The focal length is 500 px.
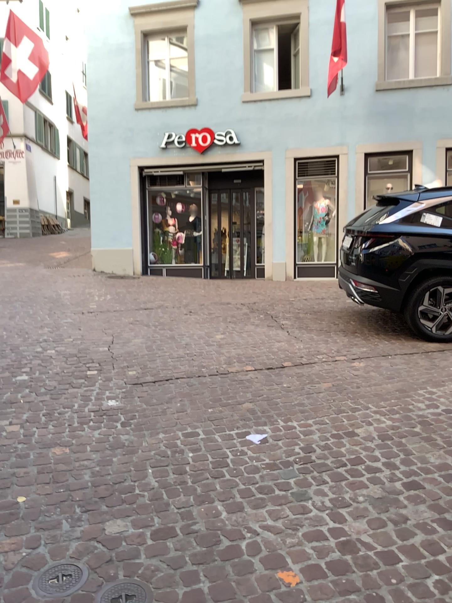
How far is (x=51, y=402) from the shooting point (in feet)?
12.0

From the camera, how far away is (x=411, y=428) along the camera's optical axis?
10.5 ft

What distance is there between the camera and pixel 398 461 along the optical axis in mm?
2797

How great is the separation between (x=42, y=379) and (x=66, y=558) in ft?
7.54

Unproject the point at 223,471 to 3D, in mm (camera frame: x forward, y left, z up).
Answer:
(2711, 18, -928)

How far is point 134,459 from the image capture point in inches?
112

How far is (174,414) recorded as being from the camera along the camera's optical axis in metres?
3.48

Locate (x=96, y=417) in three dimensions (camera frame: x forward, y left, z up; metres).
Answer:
(3.42, 0.89, -0.80)

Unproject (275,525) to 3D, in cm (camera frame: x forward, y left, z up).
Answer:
(225, -22, -102)

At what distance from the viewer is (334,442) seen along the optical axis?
119 inches

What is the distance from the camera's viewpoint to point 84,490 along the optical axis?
2.52 m

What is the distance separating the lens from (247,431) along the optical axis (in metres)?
3.19

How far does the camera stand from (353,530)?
2221mm

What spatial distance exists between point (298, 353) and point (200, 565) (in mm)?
3046

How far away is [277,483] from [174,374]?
186cm

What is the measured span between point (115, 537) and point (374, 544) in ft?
3.64
